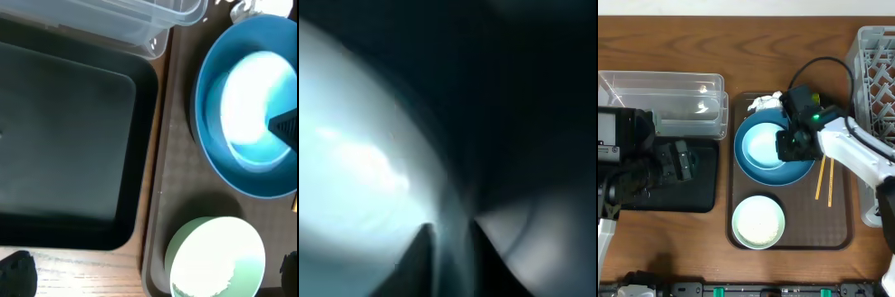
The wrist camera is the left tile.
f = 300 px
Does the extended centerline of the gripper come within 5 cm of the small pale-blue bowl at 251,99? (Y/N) N
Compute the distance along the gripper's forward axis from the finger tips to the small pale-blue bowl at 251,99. 28 cm
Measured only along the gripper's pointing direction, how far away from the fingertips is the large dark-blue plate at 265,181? 24 cm
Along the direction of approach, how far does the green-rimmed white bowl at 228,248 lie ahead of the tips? 20 cm
